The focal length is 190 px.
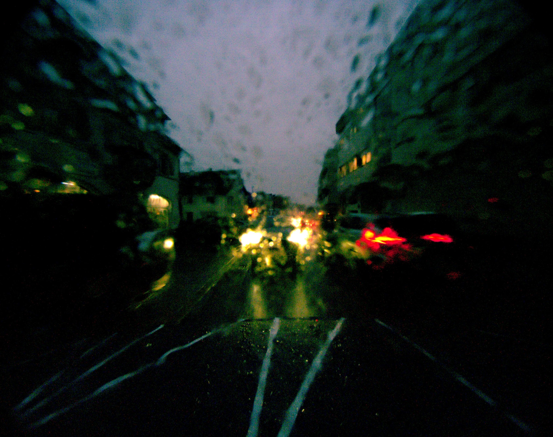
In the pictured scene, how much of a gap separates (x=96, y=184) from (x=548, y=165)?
1632 centimetres

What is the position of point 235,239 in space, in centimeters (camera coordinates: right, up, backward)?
(-242, -105, -1102)

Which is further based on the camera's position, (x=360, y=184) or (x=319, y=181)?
(x=319, y=181)

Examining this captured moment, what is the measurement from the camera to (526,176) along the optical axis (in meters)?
5.84

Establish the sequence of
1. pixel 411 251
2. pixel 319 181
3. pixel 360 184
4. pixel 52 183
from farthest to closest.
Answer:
pixel 319 181, pixel 360 184, pixel 52 183, pixel 411 251

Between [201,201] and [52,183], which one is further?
[201,201]

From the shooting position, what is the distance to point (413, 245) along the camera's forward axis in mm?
3256

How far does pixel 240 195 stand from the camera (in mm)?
36896

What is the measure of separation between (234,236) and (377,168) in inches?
411

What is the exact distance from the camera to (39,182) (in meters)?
6.82

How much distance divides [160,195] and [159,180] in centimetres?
104

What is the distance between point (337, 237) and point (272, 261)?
7.05 ft

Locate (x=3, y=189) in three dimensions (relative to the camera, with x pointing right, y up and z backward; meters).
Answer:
(-8.34, 0.94, -5.91)

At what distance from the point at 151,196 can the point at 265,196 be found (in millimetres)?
46376

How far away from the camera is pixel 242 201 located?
38318 millimetres

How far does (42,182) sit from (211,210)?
2466 centimetres

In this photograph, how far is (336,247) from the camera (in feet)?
18.4

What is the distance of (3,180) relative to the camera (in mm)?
5886

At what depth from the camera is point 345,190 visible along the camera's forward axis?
61.0ft

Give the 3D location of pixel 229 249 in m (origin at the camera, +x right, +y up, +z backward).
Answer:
(-2.59, -1.54, -10.48)

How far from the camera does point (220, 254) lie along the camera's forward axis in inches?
350

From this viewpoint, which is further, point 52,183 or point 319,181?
point 319,181

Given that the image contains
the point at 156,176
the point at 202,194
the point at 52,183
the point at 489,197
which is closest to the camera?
the point at 489,197
